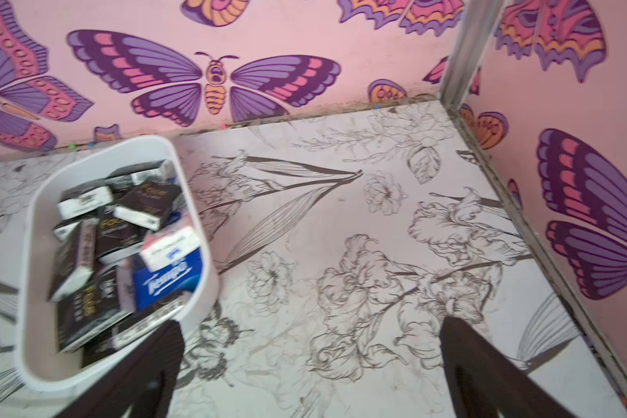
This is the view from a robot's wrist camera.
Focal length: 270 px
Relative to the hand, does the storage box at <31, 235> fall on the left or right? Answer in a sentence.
It's left for the storage box at <31, 235>.
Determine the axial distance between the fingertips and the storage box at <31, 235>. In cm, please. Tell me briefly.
About 16.5 cm, forward only.
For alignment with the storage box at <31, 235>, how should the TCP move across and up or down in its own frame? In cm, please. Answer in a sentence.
It's 29.6 cm to the left and 8.9 cm down in the gripper's frame.
